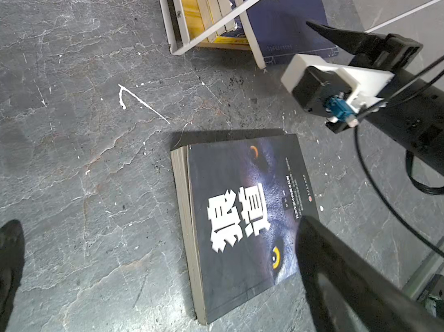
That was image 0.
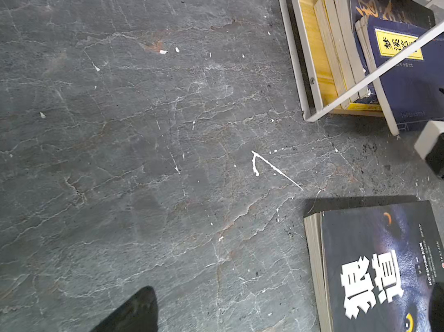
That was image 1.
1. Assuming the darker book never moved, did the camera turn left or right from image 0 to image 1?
left
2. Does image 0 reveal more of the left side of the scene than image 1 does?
no
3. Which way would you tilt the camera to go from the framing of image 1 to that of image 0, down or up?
down
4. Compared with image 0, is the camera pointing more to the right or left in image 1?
left
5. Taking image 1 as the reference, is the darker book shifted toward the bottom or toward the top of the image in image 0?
toward the top
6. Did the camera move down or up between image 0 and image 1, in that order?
up
